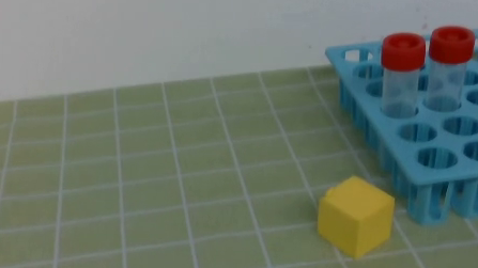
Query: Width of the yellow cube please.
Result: 5.4 centimeters
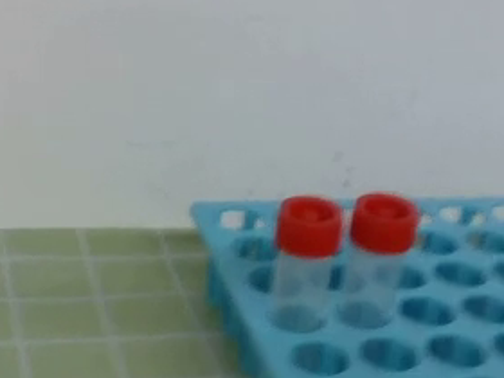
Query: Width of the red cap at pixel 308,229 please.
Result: 2.9 centimeters
